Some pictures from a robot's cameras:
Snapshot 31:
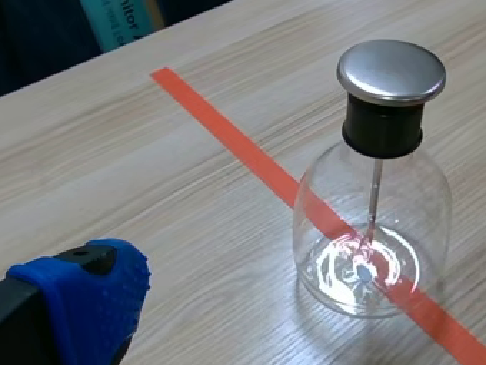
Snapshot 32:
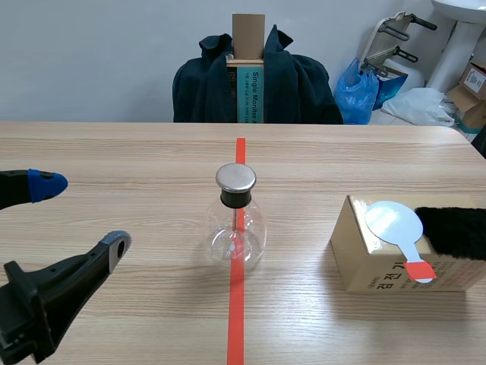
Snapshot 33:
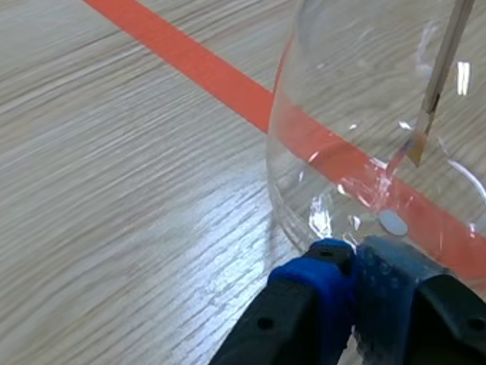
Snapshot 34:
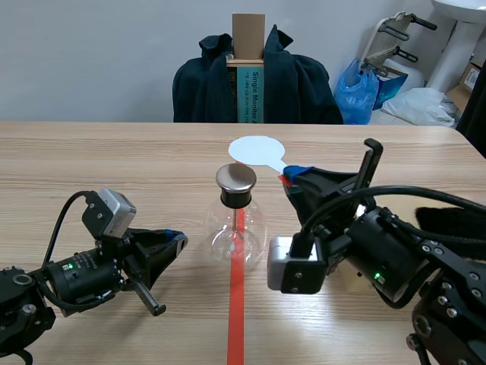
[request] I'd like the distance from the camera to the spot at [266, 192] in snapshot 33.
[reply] approx. 20.7 cm
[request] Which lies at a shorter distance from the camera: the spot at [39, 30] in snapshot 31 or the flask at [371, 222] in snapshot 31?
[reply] the flask at [371, 222] in snapshot 31
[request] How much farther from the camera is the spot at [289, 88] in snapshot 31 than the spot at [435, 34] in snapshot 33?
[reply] 38.2 cm
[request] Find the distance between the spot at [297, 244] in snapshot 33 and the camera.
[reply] approx. 17.5 cm
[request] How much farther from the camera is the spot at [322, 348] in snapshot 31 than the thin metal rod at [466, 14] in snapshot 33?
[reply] 20.2 cm
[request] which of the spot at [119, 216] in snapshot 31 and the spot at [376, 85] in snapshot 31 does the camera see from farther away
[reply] the spot at [119, 216] in snapshot 31
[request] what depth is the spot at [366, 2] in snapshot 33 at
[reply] approx. 13.4 cm
